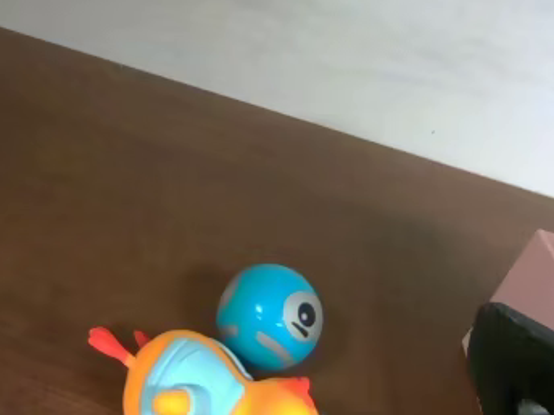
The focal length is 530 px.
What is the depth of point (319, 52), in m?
0.592
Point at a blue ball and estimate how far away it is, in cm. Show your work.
Pixel: (269, 308)
Opposite edges: (223, 293), (316, 339)
Span in pixels = sqrt((316 - 223)**2 + (339 - 293)**2) = 104 px
Real span ~ 5.4 cm
Depth = focal length * real span / span in pixels = 530 * 5.4 / 104 = 27.5 cm
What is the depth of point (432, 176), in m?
0.574
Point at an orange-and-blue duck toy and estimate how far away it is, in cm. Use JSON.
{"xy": [195, 398], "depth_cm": 22.0}
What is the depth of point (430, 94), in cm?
58.5
